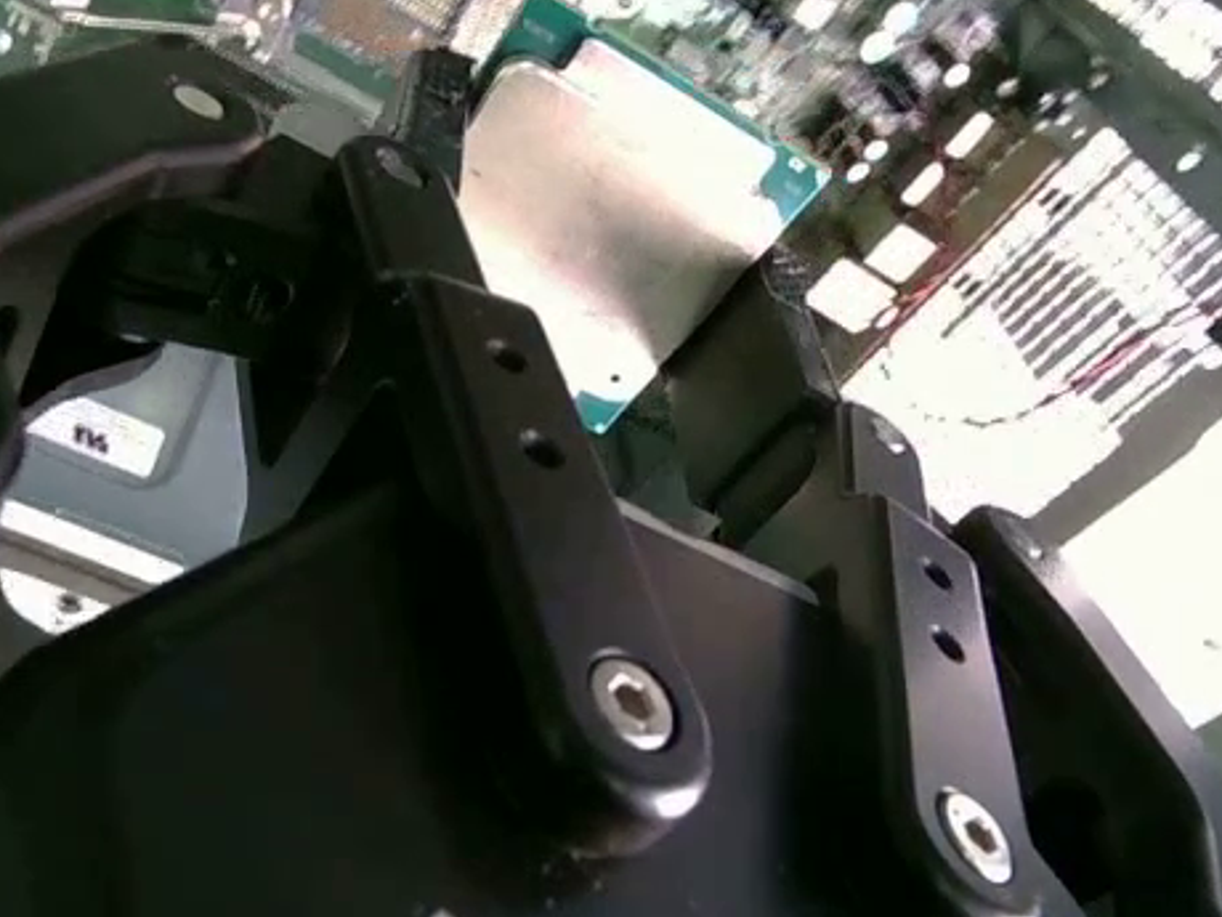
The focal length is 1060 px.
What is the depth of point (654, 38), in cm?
29.4
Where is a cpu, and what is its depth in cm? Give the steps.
Pixel: (617, 221)
Edge pixels: (481, 95), (713, 303)
Span in pixels = sqrt((713 - 481)^2 + (303 - 95)^2) = 312 px
Physical span ≈ 4.4 cm
Depth = focal length * physical span / span in pixels = 1060 * 4.4 / 312 = 14.9 cm
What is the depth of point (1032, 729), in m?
0.11
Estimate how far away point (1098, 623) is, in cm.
11.8
